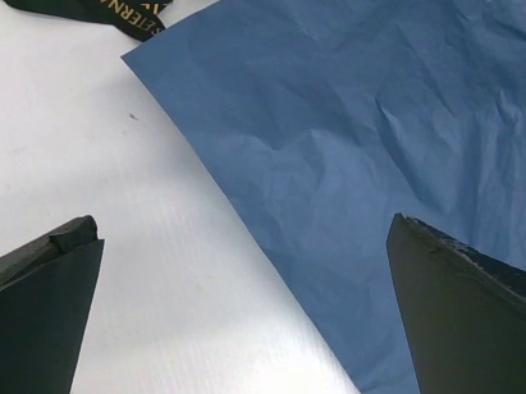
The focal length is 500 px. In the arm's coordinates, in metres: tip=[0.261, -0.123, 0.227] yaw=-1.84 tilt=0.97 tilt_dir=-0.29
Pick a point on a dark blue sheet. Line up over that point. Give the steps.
Dark blue sheet: pixel (405, 72)
Going straight down, the gripper lands at: (239, 221)
Error right in the picture ≈ 0.119 m
Error up in the picture ≈ 0.106 m
Picture right, in the arm's axes = (cos(yaw), sin(yaw)) = (cos(-1.84), sin(-1.84)) = (-0.266, -0.964)
Picture up, in the arm's axes = (-sin(yaw), cos(yaw)) = (0.964, -0.266)
Move = error right × picture right + error up × picture up = 0.119 × (-0.266, -0.964) + 0.106 × (0.964, -0.266) = (0.071, -0.143) m
Goal = tip + move = (0.261, -0.123) + (0.071, -0.143) = (0.332, -0.266) m
Length of the move = √(0.071² + (-0.143)²) = 0.160 m
Lined up to begin with (within 0.02 m)? 0.160 ≥ 0.02, so no
